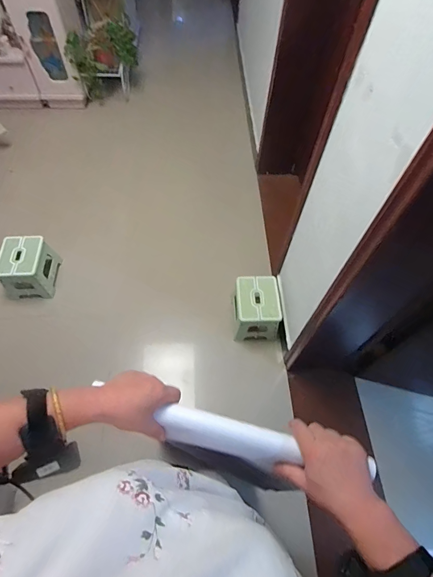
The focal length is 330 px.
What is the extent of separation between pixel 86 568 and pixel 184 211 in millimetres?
2188

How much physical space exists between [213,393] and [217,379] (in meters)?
0.074

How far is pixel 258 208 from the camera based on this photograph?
2.087 meters

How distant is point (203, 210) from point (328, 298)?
4.713 feet

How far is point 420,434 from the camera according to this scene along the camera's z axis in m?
1.705

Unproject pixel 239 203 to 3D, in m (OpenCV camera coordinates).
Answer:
(0.150, -0.543, 2.122)

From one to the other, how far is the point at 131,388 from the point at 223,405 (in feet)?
4.186

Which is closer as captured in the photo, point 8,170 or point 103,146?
point 8,170

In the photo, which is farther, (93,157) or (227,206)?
(93,157)

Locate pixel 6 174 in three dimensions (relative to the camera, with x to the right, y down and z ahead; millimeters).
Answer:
(-1320, -715, 2085)

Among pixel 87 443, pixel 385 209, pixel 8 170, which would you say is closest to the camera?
pixel 385 209

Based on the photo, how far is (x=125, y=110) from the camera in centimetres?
244.5

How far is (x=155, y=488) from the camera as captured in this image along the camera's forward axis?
0.308 metres

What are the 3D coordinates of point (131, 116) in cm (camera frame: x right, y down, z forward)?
(-62.9, -126.9, 244.7)

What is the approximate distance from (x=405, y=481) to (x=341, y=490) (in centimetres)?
168.0

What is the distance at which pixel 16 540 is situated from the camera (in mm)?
228

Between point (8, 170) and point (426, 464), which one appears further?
point (8, 170)

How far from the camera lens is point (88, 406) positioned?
1.317 feet

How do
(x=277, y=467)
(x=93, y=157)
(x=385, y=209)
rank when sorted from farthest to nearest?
1. (x=93, y=157)
2. (x=385, y=209)
3. (x=277, y=467)

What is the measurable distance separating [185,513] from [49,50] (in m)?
2.660

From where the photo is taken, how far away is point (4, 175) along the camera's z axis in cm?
208.2

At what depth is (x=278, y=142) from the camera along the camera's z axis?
6.016 feet

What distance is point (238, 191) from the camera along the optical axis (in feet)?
6.968
